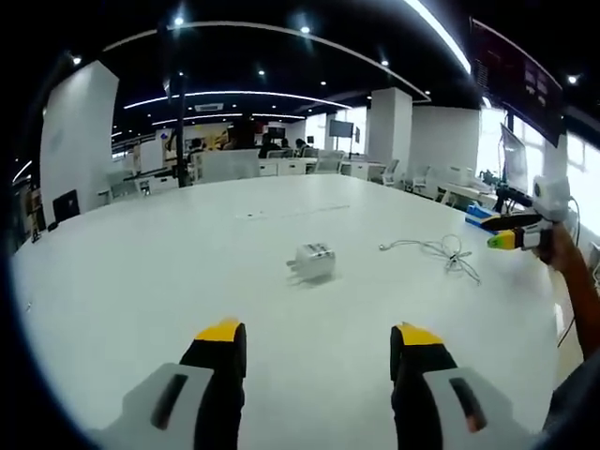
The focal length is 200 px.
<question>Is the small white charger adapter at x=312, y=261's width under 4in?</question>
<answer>yep</answer>
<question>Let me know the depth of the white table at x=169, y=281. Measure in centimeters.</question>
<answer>20.4cm</answer>
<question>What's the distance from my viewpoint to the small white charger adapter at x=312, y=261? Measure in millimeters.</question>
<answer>222mm</answer>
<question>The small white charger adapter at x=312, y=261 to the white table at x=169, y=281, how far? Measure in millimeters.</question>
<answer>192mm</answer>
